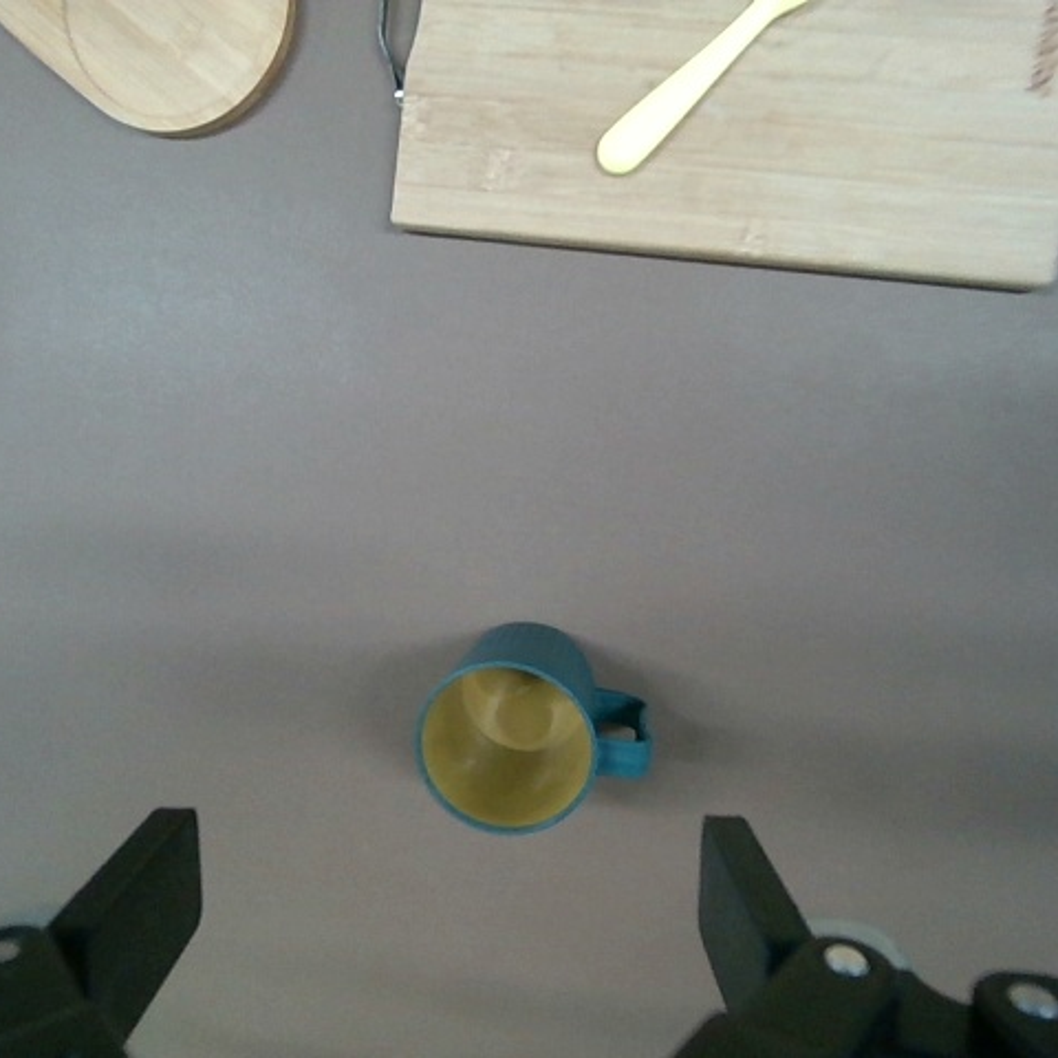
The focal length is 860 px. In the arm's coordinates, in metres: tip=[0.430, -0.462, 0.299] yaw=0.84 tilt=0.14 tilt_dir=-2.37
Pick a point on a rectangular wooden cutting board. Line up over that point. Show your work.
Rectangular wooden cutting board: at (887, 137)
Where the gripper would land: (566, 605)
Offset right in the picture ≈ 0.162 m
Offset up in the picture ≈ 0.231 m
Picture right, in the arm's axes = (cos(yaw), sin(yaw)) = (cos(0.84), sin(0.84)) = (0.667, 0.745)
Picture up, in the arm's axes = (-sin(yaw), cos(yaw)) = (-0.745, 0.667)
Move = offset right × picture right + offset up × picture up = 0.162 × (0.667, 0.745) + 0.231 × (-0.745, 0.667) = (-0.064, 0.275) m
Goal = tip + move = (0.430, -0.462) + (-0.064, 0.275) = (0.366, -0.187) m
Length of the move = √((-0.064)² + 0.275²) = 0.282 m
Already lined up (within 0.02 m)? 0.282 ≥ 0.02, so no
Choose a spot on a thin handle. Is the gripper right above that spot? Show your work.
Thin handle: at (653, 120)
Where the gripper would land: (566, 605)
Offset right in the picture ≈ 0.049 m
Offset up in the picture ≈ 0.244 m
Picture right, in the arm's axes = (cos(yaw), sin(yaw)) = (cos(0.84), sin(0.84)) = (0.667, 0.745)
Picture up, in the arm's axes = (-sin(yaw), cos(yaw)) = (-0.745, 0.667)
Move = offset right × picture right + offset up × picture up = 0.049 × (0.667, 0.745) + 0.244 × (-0.745, 0.667) = (-0.149, 0.199) m
Goal = tip + move = (0.430, -0.462) + (-0.149, 0.199) = (0.281, -0.263) m
Length of the move = √((-0.149)² + 0.199²) = 0.249 m
Lined up (within 0.02 m)? 0.249 ≥ 0.02, so no
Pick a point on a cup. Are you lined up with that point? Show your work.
Cup: at (521, 728)
Where the gripper would land: (566, 605)
Offset right in the picture ≈ -0.024 m
Offset up in the picture ≈ -0.066 m
Picture right, in the arm's axes = (cos(yaw), sin(yaw)) = (cos(0.84), sin(0.84)) = (0.667, 0.745)
Picture up, in the arm's axes = (-sin(yaw), cos(yaw)) = (-0.745, 0.667)
Move = offset right × picture right + offset up × picture up = -0.024 × (0.667, 0.745) + (-0.066) × (-0.745, 0.667) = (0.033, -0.062) m
Goal = tip + move = (0.430, -0.462) + (0.033, -0.062) = (0.463, -0.524) m
Length of the move = √(0.033² + (-0.062)²) = 0.070 m
Lined up (within 0.02 m)? 0.070 ≥ 0.02, so no
